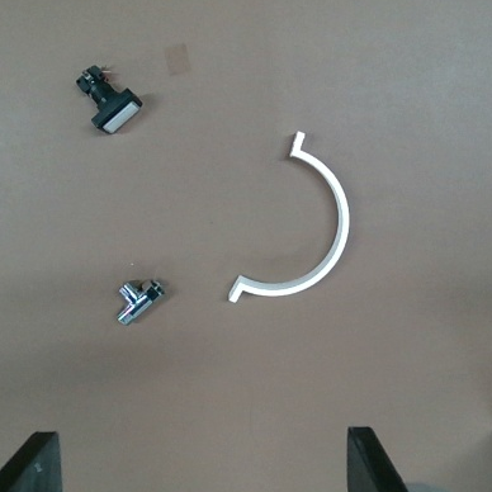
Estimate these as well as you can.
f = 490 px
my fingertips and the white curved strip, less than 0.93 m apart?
Yes

